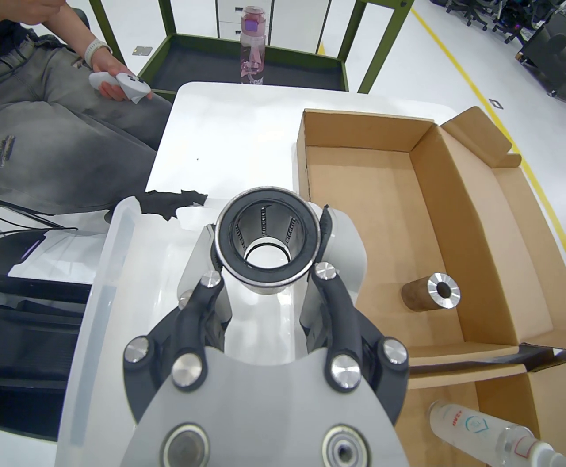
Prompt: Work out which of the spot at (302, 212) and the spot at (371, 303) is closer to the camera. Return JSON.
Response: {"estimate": "spot at (302, 212)"}

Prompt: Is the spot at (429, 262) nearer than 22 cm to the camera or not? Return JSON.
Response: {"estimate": false}

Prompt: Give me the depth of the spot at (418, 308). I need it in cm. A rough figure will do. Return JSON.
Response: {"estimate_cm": 25}

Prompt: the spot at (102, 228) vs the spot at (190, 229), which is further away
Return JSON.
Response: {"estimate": "spot at (102, 228)"}

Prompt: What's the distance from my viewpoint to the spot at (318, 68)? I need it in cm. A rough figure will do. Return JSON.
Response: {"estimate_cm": 77}

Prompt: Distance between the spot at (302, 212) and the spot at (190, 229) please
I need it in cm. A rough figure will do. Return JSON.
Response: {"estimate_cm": 18}

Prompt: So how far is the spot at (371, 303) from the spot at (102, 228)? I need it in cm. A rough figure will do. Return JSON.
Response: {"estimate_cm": 64}

